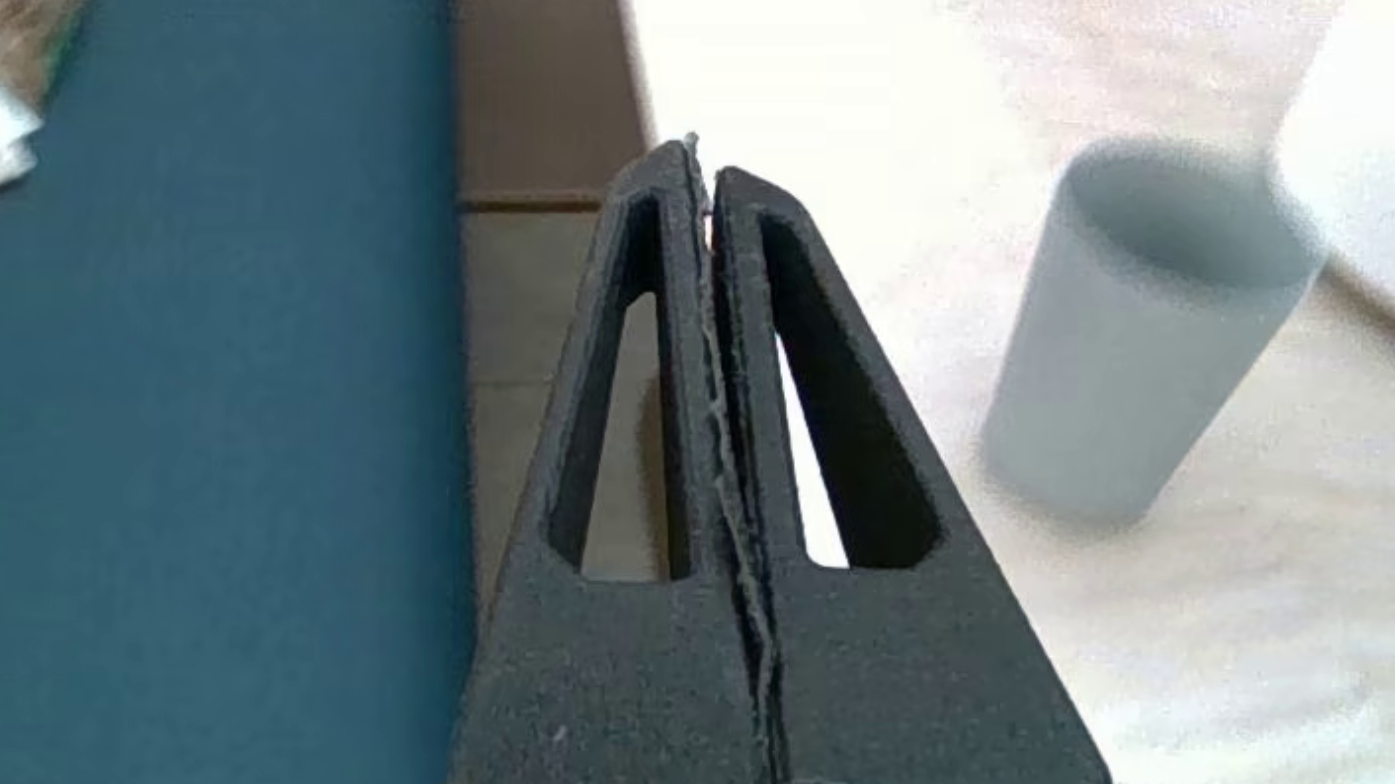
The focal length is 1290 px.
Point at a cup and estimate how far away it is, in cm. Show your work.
Location: (1131, 390)
Edge pixels: (1002, 483), (1237, 160)
Size in the image = sqrt((1237 - 1002)**2 + (483 - 160)**2) = 399 px
Real size ~ 13.1 cm
Depth = focal length * real size / size in the image = 1290 * 13.1 / 399 = 42.4 cm
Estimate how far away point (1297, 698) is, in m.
0.395
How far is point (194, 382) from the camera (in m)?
0.895
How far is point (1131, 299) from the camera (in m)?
0.368
